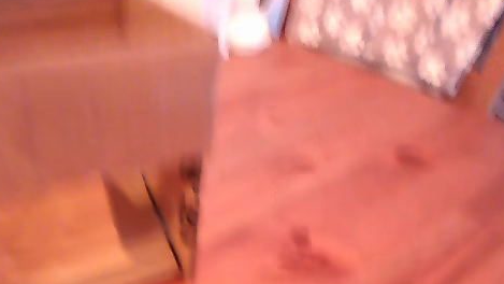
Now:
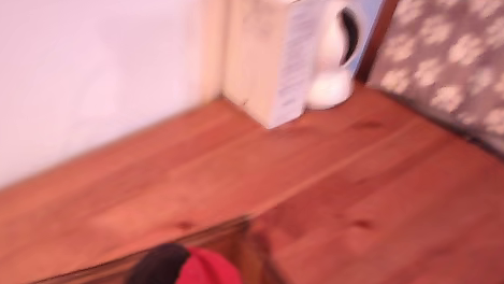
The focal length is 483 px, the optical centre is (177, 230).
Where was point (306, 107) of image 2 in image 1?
[230, 49]
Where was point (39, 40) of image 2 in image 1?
out of view
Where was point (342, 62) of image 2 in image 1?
[257, 3]
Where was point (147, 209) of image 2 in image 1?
hidden
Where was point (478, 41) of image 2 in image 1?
out of view
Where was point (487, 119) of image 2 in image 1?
[386, 56]
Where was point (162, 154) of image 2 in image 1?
hidden
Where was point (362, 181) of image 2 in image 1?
[275, 93]
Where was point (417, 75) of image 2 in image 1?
[326, 25]
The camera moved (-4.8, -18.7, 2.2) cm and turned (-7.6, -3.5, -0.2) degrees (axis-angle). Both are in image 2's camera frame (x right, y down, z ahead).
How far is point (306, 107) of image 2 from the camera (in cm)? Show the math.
In image 1: (230, 49)
Lens distortion: small
Without the rotation = (230, 49) rotated by (7.6, 3.5, 0.2) degrees = (265, -30)
Parallax in y = -30 − 107 = -137 px
Pixels from centre = -30 − 230 = -260 px
Depth = (focal length × move down − pixels from centre × move ahead) ÷ parallax = (483 × (-18.7) − (-260) × 2.2) ÷ (-137) = (-9032.1 − (-572)) ÷ (-137) = -8460.1 ÷ (-137) = 61.8 cm
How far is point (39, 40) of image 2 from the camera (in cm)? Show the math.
In image 1: out of view, so can't triangulate
Depth by eye ≈ 44.6 cm
